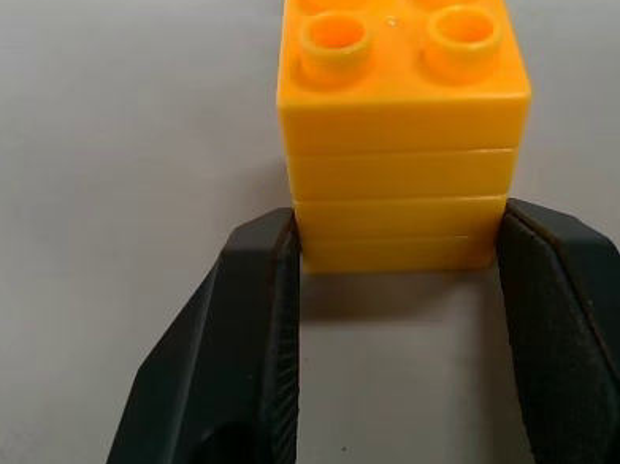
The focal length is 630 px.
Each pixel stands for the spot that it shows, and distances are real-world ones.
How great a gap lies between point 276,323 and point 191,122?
69mm

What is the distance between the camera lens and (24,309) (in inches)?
4.10

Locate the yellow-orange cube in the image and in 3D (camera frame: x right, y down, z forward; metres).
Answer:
(403,132), at (0.012, -0.013, 0.080)

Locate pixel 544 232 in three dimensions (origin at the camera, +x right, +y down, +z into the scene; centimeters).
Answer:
(3.1, 0.0, 8.1)

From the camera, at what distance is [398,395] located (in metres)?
0.09

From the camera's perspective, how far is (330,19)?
83 mm

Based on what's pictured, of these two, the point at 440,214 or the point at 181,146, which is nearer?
the point at 440,214

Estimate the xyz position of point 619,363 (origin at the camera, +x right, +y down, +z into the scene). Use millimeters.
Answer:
(30, 13, 60)

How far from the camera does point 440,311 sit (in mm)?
96

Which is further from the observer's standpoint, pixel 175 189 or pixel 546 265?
pixel 175 189

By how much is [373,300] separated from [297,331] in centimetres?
1.4

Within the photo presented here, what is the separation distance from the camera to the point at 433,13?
0.267ft

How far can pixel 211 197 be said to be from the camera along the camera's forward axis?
4.41 inches

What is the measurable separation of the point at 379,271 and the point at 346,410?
23 mm

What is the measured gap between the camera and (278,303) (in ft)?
0.24

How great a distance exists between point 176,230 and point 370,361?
41 mm

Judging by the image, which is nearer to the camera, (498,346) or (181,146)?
(498,346)

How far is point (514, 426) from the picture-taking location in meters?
0.09
